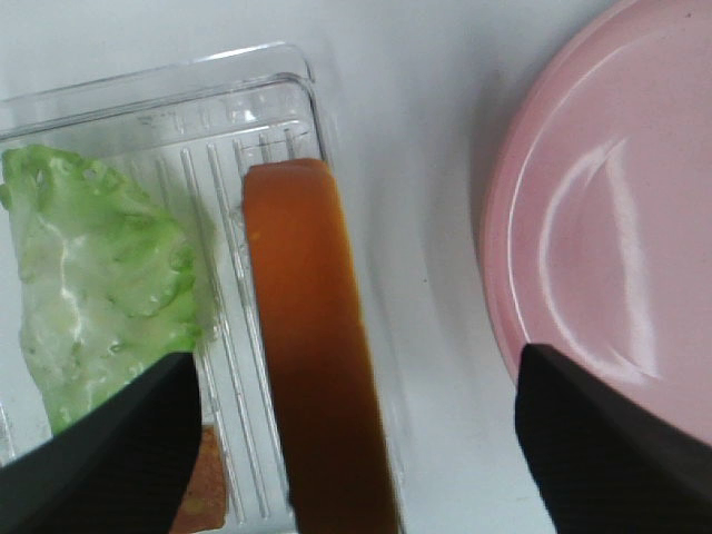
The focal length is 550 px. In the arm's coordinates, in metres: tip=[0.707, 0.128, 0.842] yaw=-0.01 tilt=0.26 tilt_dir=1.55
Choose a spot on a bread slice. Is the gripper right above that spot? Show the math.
Bread slice: pixel (317, 367)
Spot straight below the gripper: (353, 387)
Gap right in the image ≈ -0.007 m
Gap up in the image ≈ 0.013 m
Image right, in the arm's axes = (cos(yaw), sin(yaw)) = (cos(-0.01), sin(-0.01)) = (1.000, -0.010)
Image up, in the arm's axes = (-sin(yaw), cos(yaw)) = (0.010, 1.000)
Move = gap right · image right + gap up · image up = -0.007 · (1.000, -0.010) + 0.013 · (0.010, 1.000) = (-0.007, 0.013) m
New position = tip + move = (0.707, 0.128) + (-0.007, 0.013) = (0.700, 0.141) m
Distance to move = √((-0.007)² + 0.013²) = 0.015 m
Lined up (within 0.02 m)? 0.015 < 0.02, so yes
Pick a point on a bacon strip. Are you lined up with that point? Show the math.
Bacon strip: pixel (206, 496)
Spot straight below the gripper: (353, 387)
Gap right in the image ≈ -0.058 m
Gap up in the image ≈ -0.088 m
Image right, in the arm's axes = (cos(yaw), sin(yaw)) = (cos(-0.01), sin(-0.01)) = (1.000, -0.010)
Image up, in the arm's axes = (-sin(yaw), cos(yaw)) = (0.010, 1.000)
Move = gap right · image right + gap up · image up = -0.058 · (1.000, -0.010) + (-0.088) · (0.010, 1.000) = (-0.059, -0.087) m
New position = tip + move = (0.707, 0.128) + (-0.059, -0.087) = (0.648, 0.041) m
Distance to move = √((-0.059)² + (-0.087)²) = 0.105 m
Lined up (within 0.02 m)? 0.105 ≥ 0.02, so no
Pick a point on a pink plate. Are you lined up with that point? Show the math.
Pink plate: pixel (600, 245)
Spot straight below the gripper: (353, 387)
Gap right in the image ≈ 0.102 m
Gap up in the image ≈ 0.022 m
Image right, in the arm's axes = (cos(yaw), sin(yaw)) = (cos(-0.01), sin(-0.01)) = (1.000, -0.010)
Image up, in the arm's axes = (-sin(yaw), cos(yaw)) = (0.010, 1.000)
Move = gap right · image right + gap up · image up = 0.102 · (1.000, -0.010) + 0.022 · (0.010, 1.000) = (0.102, 0.021) m
New position = tip + move = (0.707, 0.128) + (0.102, 0.021) = (0.809, 0.149) m
Distance to move = √(0.102² + 0.021²) = 0.104 m
Lined up (within 0.02 m)? 0.104 ≥ 0.02, so no
